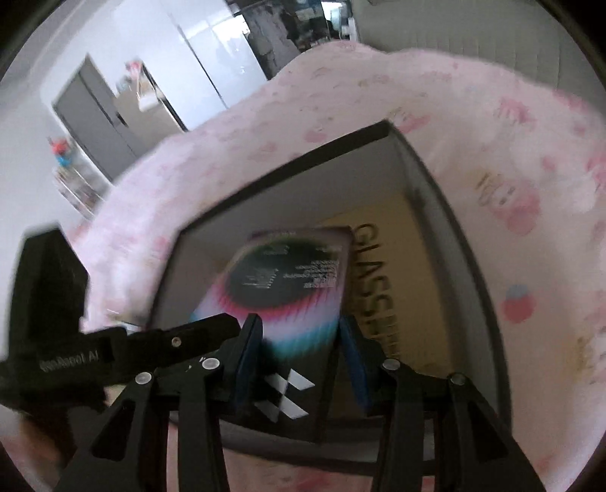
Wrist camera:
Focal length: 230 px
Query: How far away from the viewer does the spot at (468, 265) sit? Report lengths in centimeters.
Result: 9.0 centimeters.
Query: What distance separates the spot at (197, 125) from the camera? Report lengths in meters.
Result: That's 1.589 meters.
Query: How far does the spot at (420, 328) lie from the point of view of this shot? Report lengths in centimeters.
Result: About 15.2 centimeters.
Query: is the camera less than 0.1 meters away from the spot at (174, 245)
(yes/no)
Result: No.
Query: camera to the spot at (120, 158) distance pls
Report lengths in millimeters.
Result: That's 2009 millimeters.
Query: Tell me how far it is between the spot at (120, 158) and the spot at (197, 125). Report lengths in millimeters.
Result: They're about 1381 millimeters apart.
